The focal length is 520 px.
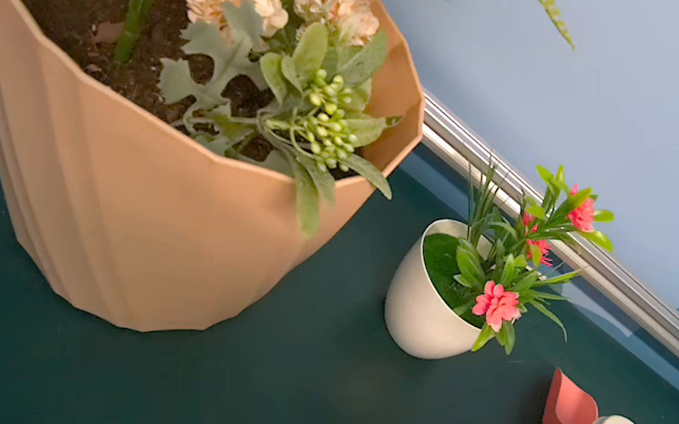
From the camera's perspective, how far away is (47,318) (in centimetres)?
32.3

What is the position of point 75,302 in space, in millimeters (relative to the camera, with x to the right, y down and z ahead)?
(-138, 48, 321)

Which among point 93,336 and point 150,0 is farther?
point 93,336

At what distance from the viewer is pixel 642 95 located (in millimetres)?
433

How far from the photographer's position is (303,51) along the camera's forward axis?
0.20 metres

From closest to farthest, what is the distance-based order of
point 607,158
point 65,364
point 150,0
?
point 150,0, point 65,364, point 607,158

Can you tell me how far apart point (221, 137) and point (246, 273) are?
63 millimetres

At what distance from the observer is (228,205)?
0.22 meters

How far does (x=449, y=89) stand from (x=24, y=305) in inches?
14.36

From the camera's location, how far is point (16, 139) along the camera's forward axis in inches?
9.57

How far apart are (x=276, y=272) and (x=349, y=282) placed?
143 millimetres

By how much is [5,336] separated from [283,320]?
0.15 m

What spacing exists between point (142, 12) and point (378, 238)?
0.25m

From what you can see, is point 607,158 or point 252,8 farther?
point 607,158

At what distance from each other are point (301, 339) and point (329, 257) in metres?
0.07

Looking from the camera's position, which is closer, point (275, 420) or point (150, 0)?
point (150, 0)

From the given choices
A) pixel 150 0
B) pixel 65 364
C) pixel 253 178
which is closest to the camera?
pixel 253 178

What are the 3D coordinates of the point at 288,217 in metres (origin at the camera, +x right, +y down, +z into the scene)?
(-0.019, 0.004, 0.230)

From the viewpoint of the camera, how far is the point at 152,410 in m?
0.32

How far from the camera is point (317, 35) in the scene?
20.4 cm

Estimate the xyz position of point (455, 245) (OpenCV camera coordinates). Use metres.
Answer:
(0.093, 0.026, 0.400)

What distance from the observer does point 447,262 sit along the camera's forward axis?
0.39 meters

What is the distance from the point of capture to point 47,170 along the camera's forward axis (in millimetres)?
239
